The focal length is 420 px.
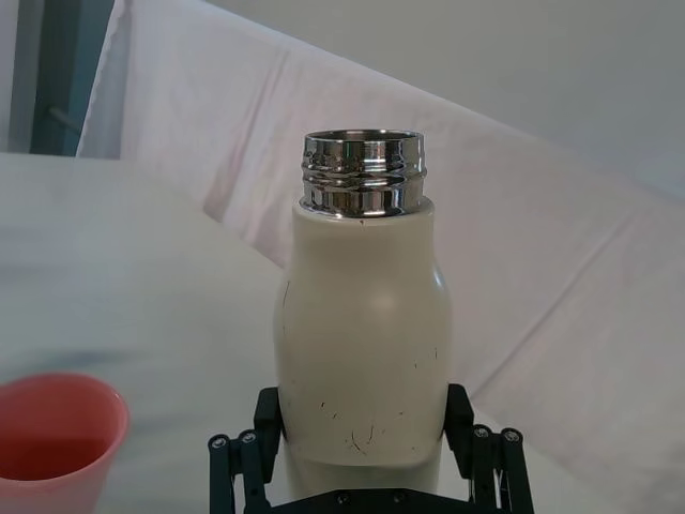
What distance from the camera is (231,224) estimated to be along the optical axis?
74.5 cm

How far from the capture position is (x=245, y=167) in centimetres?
71.2

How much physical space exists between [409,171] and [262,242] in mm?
616

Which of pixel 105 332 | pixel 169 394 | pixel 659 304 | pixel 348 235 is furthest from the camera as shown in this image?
pixel 659 304

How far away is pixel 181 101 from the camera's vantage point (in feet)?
2.518

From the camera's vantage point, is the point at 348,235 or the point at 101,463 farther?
the point at 101,463

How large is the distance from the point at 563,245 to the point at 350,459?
17.03 inches

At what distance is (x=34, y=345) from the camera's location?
1.116 ft

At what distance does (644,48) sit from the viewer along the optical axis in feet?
1.884

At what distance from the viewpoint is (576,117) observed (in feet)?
2.055

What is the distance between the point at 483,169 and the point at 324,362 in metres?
0.451

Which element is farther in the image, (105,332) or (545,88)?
(545,88)

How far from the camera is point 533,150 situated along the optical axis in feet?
1.610

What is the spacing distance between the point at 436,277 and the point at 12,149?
4.323 ft

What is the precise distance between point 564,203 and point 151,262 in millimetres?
496

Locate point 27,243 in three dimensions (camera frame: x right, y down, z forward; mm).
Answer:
(-346, -22, 452)

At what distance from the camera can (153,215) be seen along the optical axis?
63.4 centimetres

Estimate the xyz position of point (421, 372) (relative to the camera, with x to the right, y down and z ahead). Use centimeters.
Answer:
(2.4, 3.5, 13.6)

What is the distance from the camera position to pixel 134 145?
85.3 cm

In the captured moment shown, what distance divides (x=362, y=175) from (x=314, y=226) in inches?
0.79

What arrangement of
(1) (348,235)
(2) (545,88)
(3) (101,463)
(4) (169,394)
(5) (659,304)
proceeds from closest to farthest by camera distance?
(1) (348,235)
(3) (101,463)
(4) (169,394)
(5) (659,304)
(2) (545,88)

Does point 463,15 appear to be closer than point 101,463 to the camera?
No

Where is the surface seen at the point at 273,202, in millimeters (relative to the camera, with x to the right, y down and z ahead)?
(-119, -100, 692)
